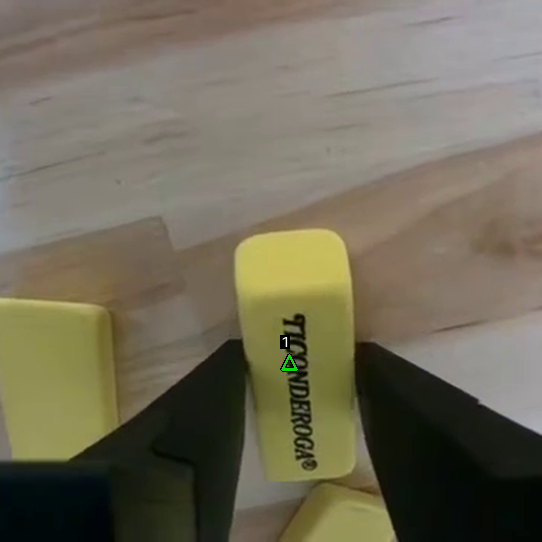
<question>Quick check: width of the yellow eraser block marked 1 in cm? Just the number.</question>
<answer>2.1</answer>
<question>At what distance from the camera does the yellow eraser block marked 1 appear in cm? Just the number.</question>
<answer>9.8</answer>
